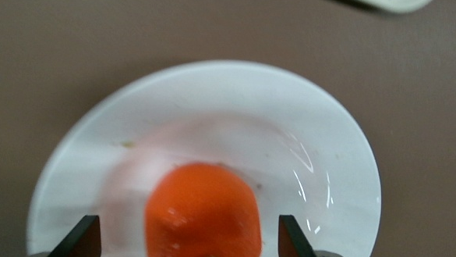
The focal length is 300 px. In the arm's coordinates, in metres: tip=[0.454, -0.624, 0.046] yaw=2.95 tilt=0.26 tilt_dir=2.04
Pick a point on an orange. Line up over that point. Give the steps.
Orange: at (203, 225)
Where the gripper would land: (190, 221)
Offset right in the image ≈ 0.006 m
Offset up in the image ≈ 0.001 m
Image right, in the arm's axes = (cos(yaw), sin(yaw)) = (cos(2.95), sin(2.95)) = (-0.982, 0.190)
Image up, in the arm's axes = (-sin(yaw), cos(yaw)) = (-0.190, -0.982)
Move = offset right * image right + offset up * image up = 0.006 * (-0.982, 0.190) + 0.001 * (-0.190, -0.982) = (-0.006, 0.000) m
New position = tip + move = (0.454, -0.624) + (-0.006, 0.000) = (0.448, -0.624) m
Distance to move = sqrt((-0.006)^2 + 0.000^2) = 0.006 m
Lined up to begin with (within 0.02 m)? 0.006 < 0.02, so yes
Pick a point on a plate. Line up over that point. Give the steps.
Plate: at (269, 119)
Where the gripper would land: (190, 221)
Offset right in the image ≈ 0.056 m
Offset up in the image ≈ 0.042 m
Image right, in the arm's axes = (cos(yaw), sin(yaw)) = (cos(2.95), sin(2.95)) = (-0.982, 0.190)
Image up, in the arm's axes = (-sin(yaw), cos(yaw)) = (-0.190, -0.982)
Move = offset right * image right + offset up * image up = 0.056 * (-0.982, 0.190) + 0.042 * (-0.190, -0.982) = (-0.063, -0.031) m
New position = tip + move = (0.454, -0.624) + (-0.063, -0.031) = (0.391, -0.655) m
Distance to move = sqrt((-0.063)^2 + (-0.031)^2) = 0.070 m
Lined up to begin with (within 0.02 m)? 0.070 >= 0.02, so no
